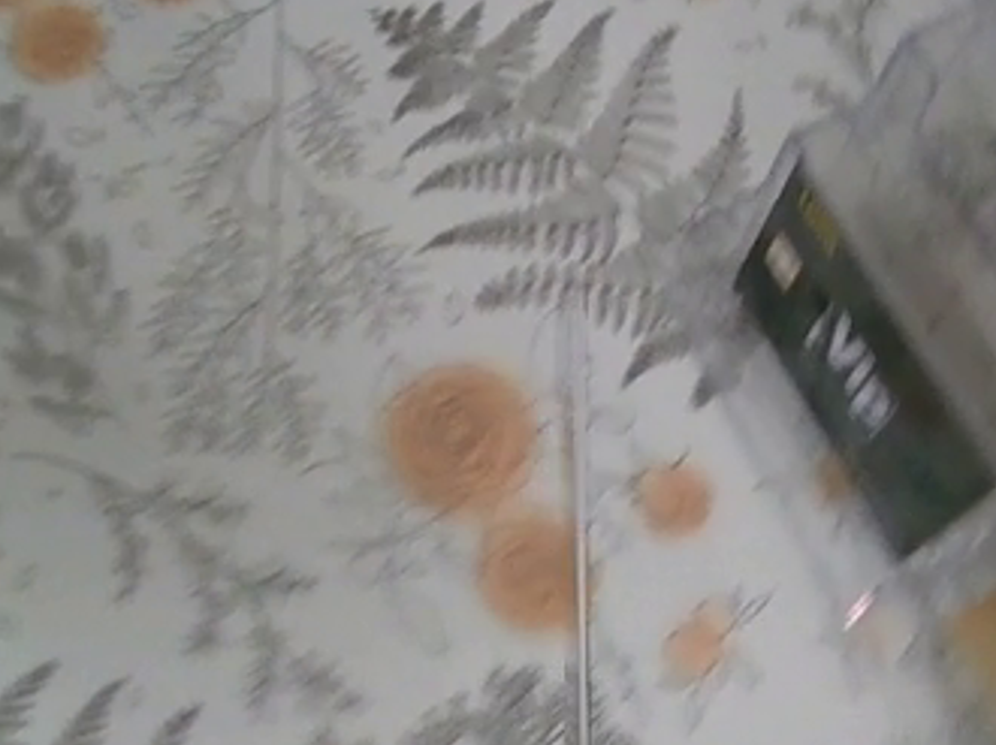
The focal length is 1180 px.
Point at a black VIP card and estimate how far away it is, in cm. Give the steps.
Location: (873, 396)
Edge pixels: (763, 229), (951, 524)
Span in pixels = √((951 − 763)² + (524 − 229)²) = 350 px
Physical span ≈ 8.5 cm
Depth = focal length × physical span / span in pixels = 1180 × 8.5 / 350 = 28.7 cm
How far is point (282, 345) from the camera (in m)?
0.313
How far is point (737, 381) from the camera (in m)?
0.308
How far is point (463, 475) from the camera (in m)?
0.300
